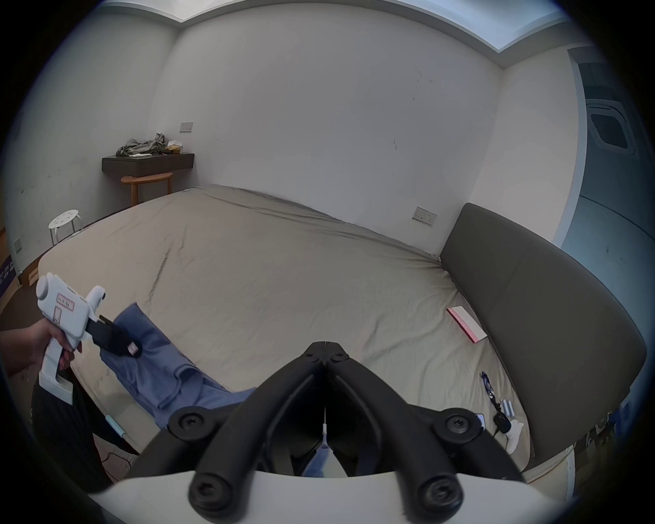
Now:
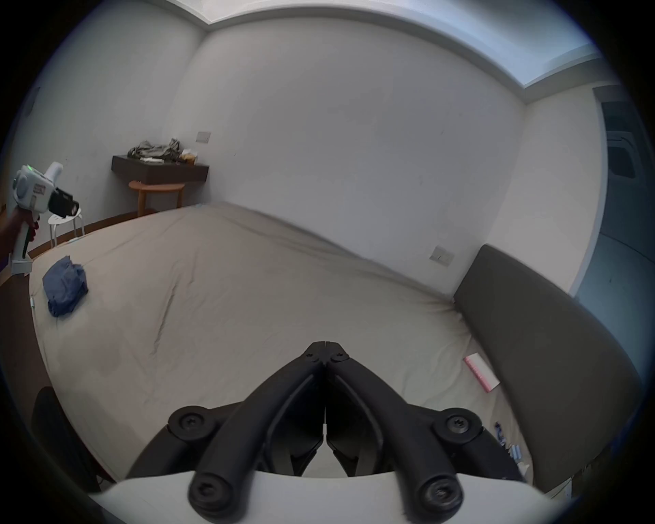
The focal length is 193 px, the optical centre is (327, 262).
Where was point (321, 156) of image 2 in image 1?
[297, 130]
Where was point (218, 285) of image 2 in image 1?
[205, 249]
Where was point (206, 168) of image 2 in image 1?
[191, 155]
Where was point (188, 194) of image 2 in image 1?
[177, 180]
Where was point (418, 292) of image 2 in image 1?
[401, 250]
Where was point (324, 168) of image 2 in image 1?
[302, 141]
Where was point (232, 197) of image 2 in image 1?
[219, 179]
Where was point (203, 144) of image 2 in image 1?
[187, 133]
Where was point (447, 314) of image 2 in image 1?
[431, 270]
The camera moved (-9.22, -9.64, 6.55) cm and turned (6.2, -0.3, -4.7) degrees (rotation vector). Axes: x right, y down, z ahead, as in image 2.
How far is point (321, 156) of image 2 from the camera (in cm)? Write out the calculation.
Match in image 1: (297, 130)
Lens distortion: too large to triangulate
Depth by eye ≈ 118.9 cm
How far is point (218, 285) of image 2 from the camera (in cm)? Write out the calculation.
Match in image 1: (205, 249)
Lens distortion: too large to triangulate
Depth by eye ≈ 58.2 cm
